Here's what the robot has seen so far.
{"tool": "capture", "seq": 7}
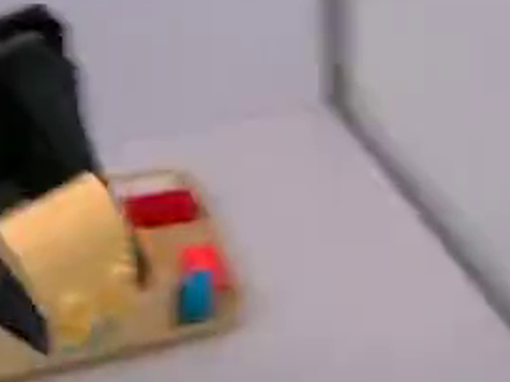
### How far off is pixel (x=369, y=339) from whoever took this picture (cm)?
55.4 centimeters

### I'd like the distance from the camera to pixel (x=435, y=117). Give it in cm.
65.7 centimeters

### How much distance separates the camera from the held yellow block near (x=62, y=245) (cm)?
22.1 centimeters

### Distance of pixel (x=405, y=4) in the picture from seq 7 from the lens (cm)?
68.4 centimeters

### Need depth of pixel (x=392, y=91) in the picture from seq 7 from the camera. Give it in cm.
74.3 centimeters

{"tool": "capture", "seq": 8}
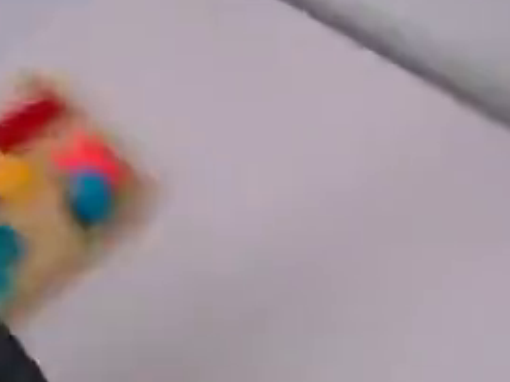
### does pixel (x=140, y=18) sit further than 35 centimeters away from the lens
yep

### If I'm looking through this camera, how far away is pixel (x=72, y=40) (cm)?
70.7 centimeters

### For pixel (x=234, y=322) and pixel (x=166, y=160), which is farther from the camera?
pixel (x=166, y=160)

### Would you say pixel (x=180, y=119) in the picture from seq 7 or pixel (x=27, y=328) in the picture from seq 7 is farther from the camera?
pixel (x=180, y=119) in the picture from seq 7

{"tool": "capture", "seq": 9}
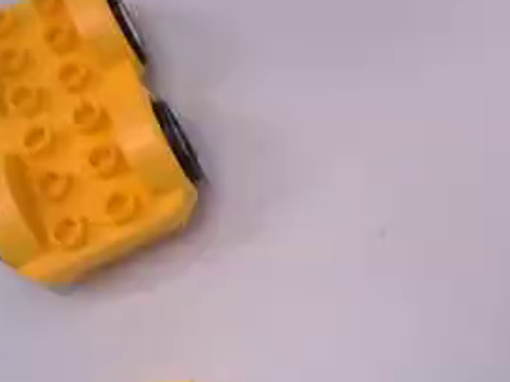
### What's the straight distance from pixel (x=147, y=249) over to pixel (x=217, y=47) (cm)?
7.0 centimeters

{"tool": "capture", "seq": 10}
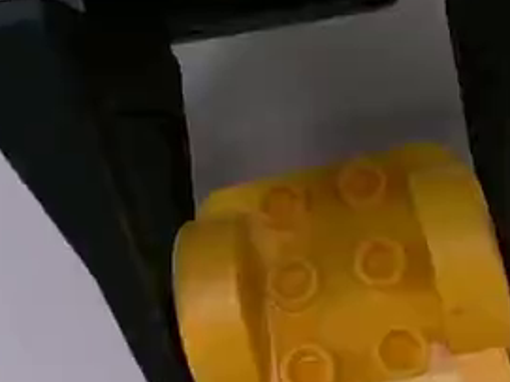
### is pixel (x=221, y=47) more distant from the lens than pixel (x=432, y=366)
yep

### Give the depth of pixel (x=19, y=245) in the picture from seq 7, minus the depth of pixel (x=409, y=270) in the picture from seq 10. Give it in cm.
10.4 centimeters

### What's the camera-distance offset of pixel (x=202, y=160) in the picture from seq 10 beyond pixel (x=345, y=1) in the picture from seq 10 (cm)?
3.6 centimeters

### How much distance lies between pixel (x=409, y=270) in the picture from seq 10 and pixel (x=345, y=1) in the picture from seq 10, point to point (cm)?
5.3 centimeters

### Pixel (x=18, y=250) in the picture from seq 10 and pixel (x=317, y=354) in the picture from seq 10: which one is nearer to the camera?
pixel (x=317, y=354) in the picture from seq 10

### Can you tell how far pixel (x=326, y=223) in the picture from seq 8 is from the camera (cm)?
43.9 centimeters

